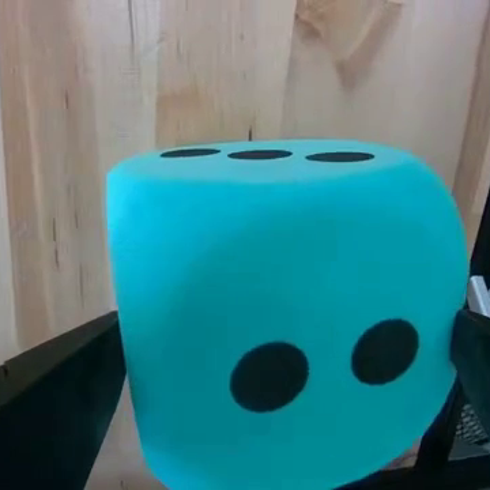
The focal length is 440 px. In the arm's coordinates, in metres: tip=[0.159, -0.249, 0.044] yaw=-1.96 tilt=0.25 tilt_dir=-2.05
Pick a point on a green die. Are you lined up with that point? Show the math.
Green die: at (276, 272)
Where the gripper would land: (293, 325)
Offset right in the image ≈ -0.009 m
Offset up in the image ≈ 0.022 m
Image right, in the arm's axes = (cos(yaw), sin(yaw)) = (cos(-1.96), sin(-1.96)) = (-0.379, -0.925)
Image up, in the arm's axes = (-sin(yaw), cos(yaw)) = (0.925, -0.379)
Move = offset right × image right + offset up × image up = -0.009 × (-0.379, -0.925) + 0.022 × (0.925, -0.379) = (0.024, 0.000) m
Goal = tip + move = (0.159, -0.249) + (0.024, 0.000) = (0.183, -0.249) m
Distance to move = √(0.024² + 0.000²) = 0.024 m
Lined up (within 0.02 m)? 0.024 ≥ 0.02, so no
